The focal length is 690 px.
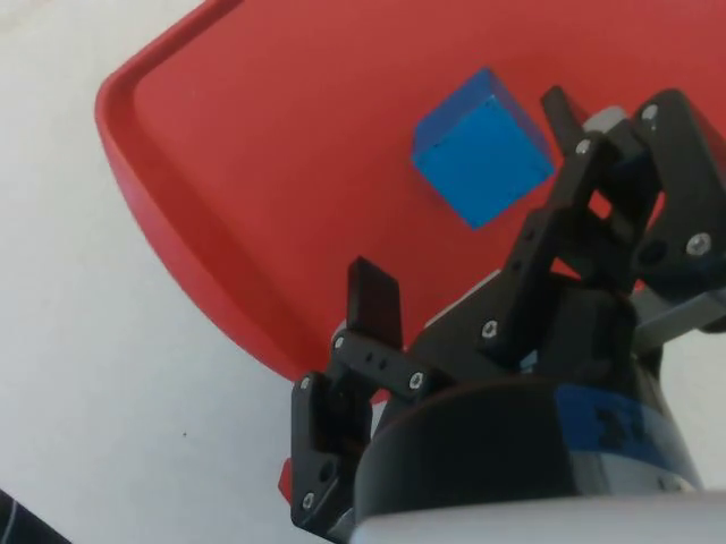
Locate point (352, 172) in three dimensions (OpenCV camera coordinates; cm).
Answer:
(-0.7, -6.3, 38.9)

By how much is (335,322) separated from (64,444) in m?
0.256

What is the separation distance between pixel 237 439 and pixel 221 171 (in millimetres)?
217

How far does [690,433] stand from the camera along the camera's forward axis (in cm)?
46.9

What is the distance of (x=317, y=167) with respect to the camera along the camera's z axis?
39.0 cm

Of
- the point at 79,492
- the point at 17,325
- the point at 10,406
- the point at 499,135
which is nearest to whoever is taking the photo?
the point at 499,135

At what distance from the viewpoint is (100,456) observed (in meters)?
0.545

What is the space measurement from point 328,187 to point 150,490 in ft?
1.033

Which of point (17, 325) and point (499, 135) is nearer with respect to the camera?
point (499, 135)

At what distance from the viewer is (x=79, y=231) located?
0.435 m

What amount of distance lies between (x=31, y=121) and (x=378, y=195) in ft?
0.667

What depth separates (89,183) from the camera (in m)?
0.416

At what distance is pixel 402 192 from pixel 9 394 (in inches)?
13.46

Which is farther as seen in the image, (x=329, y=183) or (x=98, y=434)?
(x=98, y=434)

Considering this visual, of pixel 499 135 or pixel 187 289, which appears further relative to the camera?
pixel 187 289

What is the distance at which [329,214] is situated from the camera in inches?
15.96

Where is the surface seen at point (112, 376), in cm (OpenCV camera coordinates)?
(-18.1, 6.7, 49.8)

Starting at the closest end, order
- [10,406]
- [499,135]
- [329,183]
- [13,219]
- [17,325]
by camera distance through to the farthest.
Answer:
[499,135], [329,183], [13,219], [17,325], [10,406]

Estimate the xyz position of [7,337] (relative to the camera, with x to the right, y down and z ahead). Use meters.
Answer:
(-0.251, 0.037, 0.489)

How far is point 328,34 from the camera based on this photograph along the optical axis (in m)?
0.351

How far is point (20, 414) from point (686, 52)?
19.93 inches

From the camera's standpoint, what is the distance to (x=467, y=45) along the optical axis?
13.62 inches

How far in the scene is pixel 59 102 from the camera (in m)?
0.390
